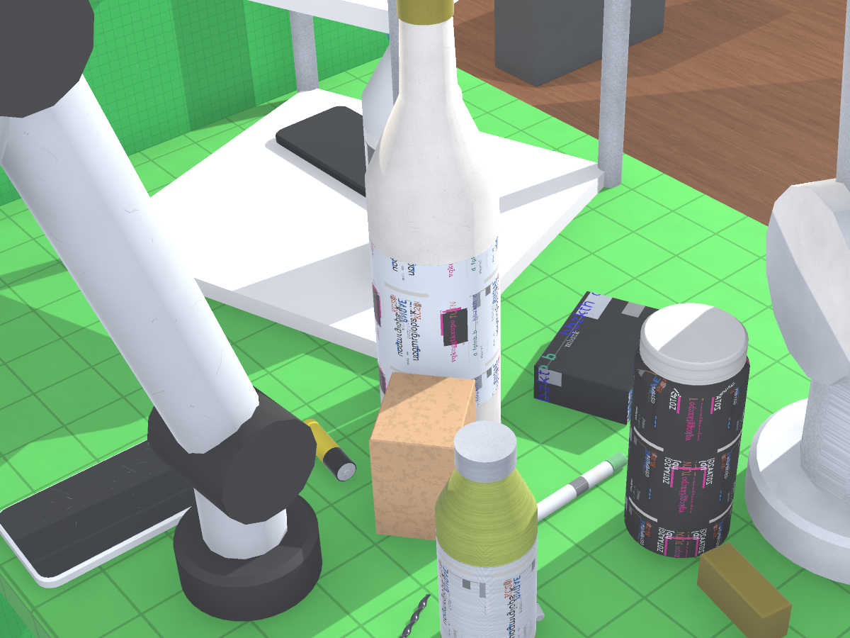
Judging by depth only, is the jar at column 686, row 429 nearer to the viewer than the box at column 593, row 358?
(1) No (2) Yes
2
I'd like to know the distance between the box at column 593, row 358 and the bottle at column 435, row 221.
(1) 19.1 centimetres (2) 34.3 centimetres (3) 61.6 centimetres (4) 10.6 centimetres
1
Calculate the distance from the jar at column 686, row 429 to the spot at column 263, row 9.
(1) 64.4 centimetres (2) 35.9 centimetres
1
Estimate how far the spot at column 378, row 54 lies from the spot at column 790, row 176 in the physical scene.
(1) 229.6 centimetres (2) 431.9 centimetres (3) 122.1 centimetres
3
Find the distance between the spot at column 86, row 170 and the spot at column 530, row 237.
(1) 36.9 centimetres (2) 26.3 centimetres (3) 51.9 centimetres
3
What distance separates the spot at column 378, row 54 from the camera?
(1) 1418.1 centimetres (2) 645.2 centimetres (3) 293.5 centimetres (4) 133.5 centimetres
4
